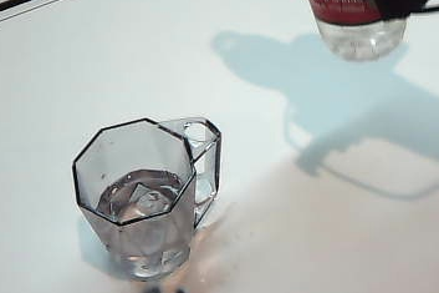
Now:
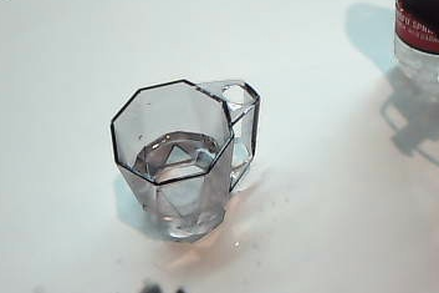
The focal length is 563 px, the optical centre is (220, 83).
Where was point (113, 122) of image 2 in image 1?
[75, 163]
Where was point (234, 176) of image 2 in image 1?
[198, 212]
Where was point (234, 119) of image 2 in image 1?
[196, 156]
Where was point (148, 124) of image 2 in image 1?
[111, 163]
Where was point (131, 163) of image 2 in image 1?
[94, 204]
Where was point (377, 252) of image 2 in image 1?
[340, 283]
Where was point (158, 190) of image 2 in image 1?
[121, 230]
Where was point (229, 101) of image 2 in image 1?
[190, 138]
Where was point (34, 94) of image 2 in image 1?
out of view
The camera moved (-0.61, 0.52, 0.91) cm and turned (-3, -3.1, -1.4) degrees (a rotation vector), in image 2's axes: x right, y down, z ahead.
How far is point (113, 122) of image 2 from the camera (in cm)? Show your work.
In image 1: (75, 163)
Lens distortion: small
Without the rotation = (75, 163) rotated by (3, 3.1, 1.4) degrees = (106, 129)
Disparity in x = 106 − 113 = -7 px, too small to triangulate
Depth by eye ≈ 36.8 cm
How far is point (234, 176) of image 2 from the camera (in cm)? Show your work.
In image 1: (198, 212)
Lens distortion: small
Without the rotation = (198, 212) rotated by (3, 3.1, 1.4) degrees = (226, 181)
Disparity in x = 226 − 234 = -8 px, too small to triangulate
Depth by eye ≈ 43.7 cm
